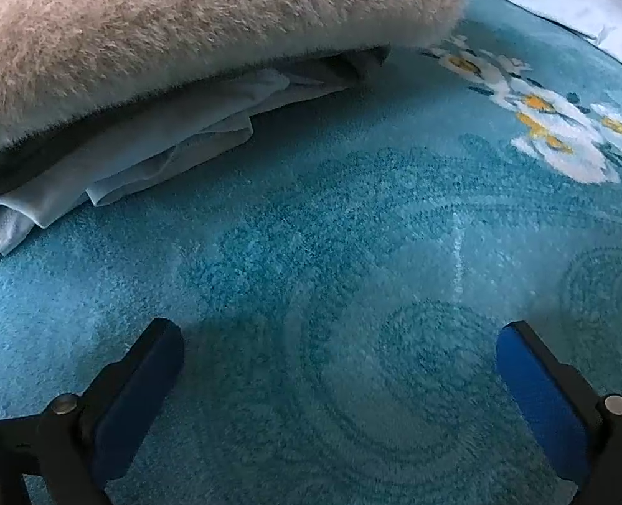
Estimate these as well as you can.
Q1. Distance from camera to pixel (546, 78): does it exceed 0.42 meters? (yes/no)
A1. no

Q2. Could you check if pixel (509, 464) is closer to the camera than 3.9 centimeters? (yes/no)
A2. no

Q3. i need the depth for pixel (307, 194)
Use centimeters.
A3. 15.4

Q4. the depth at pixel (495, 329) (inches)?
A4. 4.7

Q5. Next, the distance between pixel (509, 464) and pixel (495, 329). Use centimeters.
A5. 4.8

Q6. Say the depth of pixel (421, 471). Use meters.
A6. 0.092

